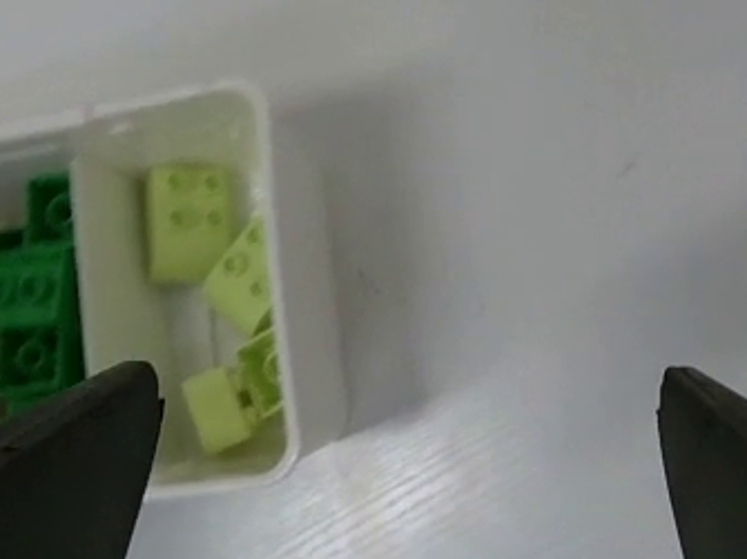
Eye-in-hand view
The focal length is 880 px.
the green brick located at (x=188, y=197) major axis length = 50 mm
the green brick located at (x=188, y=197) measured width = 35 mm
